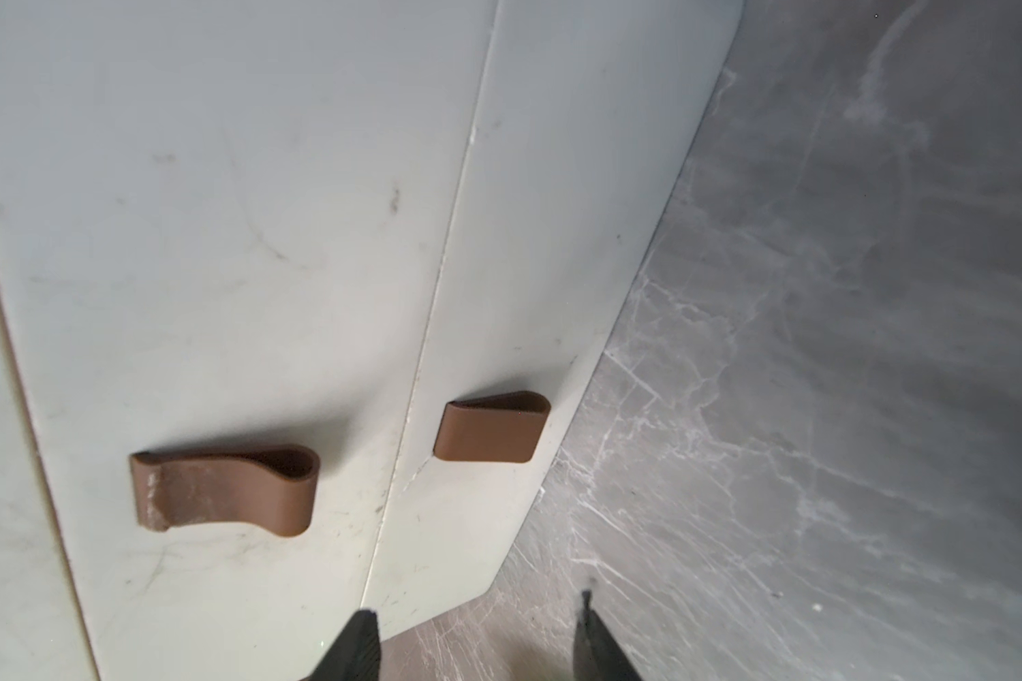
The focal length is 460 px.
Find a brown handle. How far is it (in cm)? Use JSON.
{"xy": [492, 427], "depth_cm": 14.8}
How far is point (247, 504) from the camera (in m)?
0.108
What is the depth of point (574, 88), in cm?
10.5
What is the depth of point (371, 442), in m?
0.130
